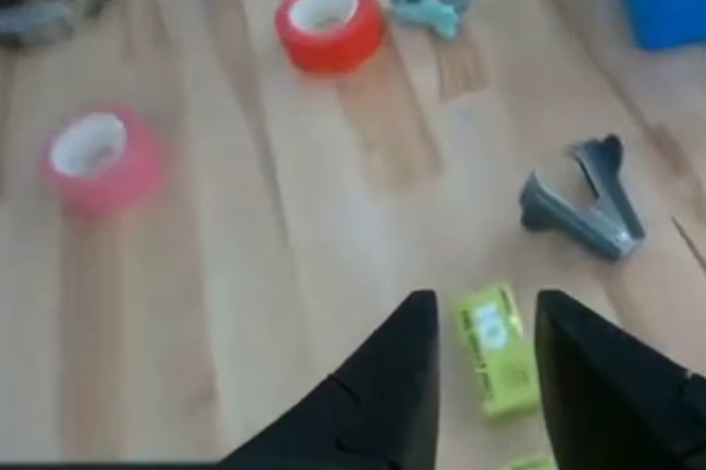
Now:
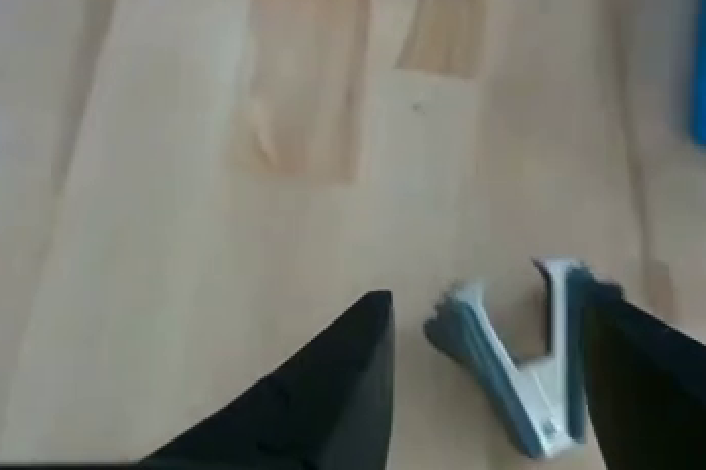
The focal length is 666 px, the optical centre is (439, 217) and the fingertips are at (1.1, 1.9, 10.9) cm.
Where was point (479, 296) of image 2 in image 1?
[541, 181]
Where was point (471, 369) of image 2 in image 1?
[558, 227]
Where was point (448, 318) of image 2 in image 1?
[531, 204]
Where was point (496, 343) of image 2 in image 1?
[565, 203]
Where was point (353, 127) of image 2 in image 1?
[431, 143]
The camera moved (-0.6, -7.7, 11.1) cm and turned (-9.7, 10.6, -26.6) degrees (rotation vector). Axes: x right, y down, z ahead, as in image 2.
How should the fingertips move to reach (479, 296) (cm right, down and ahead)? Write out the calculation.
In image 1: (541, 181)
Lens distortion: small
With the camera's turn undone = (541, 181) rotated by (9.7, -10.6, 26.6) degrees = (453, 93)
Shift in y = 93 - 296 = -203 px
Pixels from centre = 93 - 217 = -124 px
Depth = (focal length × move down - pixels from centre × move ahead) / shift = (666 × (-7.7) - (-124) × 11.1) / (-203) = (-5128.2 - (-1376.4)) / (-203) = -3751.8 / (-203) = 18.5 cm
Right of the camera = (x - centre x) × depth / focal length = (479 - 439) × 18.5 / 666 = 1.1 cm
Down from the camera = (y - centre y) × depth / focal length = (296 - 217) × 18.5 / 666 = 2.2 cm
Offset = (right, down, depth) - fingertips = (1.1, 2.2, 18.5) - (1.1, 1.9, 10.9) = (0.0, 0.3, 7.6) cm
Is that point where the fingertips would close? no
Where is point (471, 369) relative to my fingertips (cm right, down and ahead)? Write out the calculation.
In image 1: (558, 227)
Lens distortion: small
With the camera's turn undone = (558, 227) rotated by (9.7, -10.6, 26.6) degrees = (447, 142)
Shift in y = 142 - 369 = -227 px
Pixels from centre = 142 - 217 = -75 px
Depth = (focal length × move down - pixels from centre × move ahead) / shift = (666 × (-7.7) - (-75) × 11.1) / (-227) = (-5128.2 - (-832.5)) / (-227) = -4295.7 / (-227) = 18.9 cm
Right of the camera = (x - centre x) × depth / focal length = (471 - 439) × 18.9 / 666 = 0.9 cm
Down from the camera = (y - centre y) × depth / focal length = (369 - 217) × 18.9 / 666 = 4.3 cm
Offset = (right, down, depth) - fingertips = (0.9, 4.3, 18.9) - (1.1, 1.9, 10.9) = (-0.2, 2.4, 8.0) cm
Is that point where the fingertips would close? no
